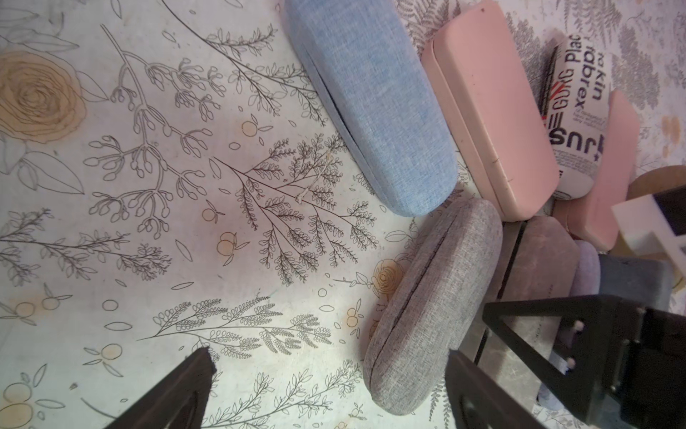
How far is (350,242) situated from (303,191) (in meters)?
0.048

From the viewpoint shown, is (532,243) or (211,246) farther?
(532,243)

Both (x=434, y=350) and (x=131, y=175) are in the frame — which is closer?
(x=131, y=175)

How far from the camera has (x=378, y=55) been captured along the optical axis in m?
0.143

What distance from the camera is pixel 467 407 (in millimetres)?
79

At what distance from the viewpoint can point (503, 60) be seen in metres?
0.191

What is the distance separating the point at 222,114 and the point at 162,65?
0.119 ft

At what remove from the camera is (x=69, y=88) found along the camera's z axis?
11.8 cm

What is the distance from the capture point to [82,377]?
4.77 inches

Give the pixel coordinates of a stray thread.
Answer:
(304, 191)

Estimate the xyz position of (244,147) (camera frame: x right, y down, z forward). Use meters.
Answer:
(-0.056, -0.043, 0.148)

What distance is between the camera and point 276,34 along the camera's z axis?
0.155 metres

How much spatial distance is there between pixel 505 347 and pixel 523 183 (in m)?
0.126

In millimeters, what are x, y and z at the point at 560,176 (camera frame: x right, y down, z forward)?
(214, -40, 228)

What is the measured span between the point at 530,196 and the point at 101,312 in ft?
1.003

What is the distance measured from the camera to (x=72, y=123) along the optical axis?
4.66 inches

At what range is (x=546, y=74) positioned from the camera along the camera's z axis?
0.252 metres
